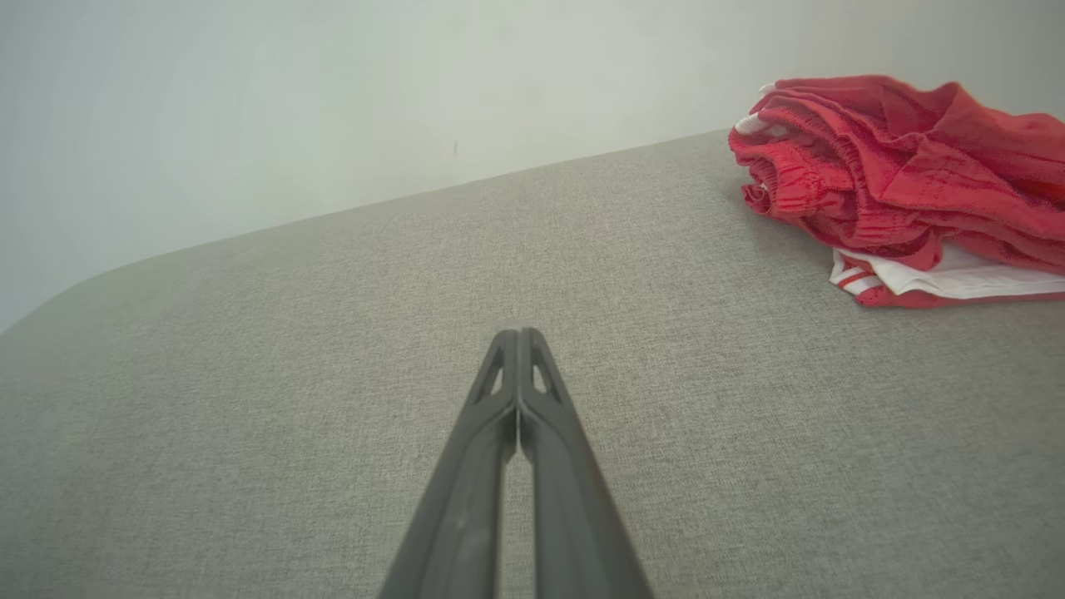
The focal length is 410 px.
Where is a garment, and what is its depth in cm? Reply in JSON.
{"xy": [900, 169], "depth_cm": 17.4}
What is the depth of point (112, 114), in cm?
55.3
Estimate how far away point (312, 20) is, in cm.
49.5
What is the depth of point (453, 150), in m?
0.594
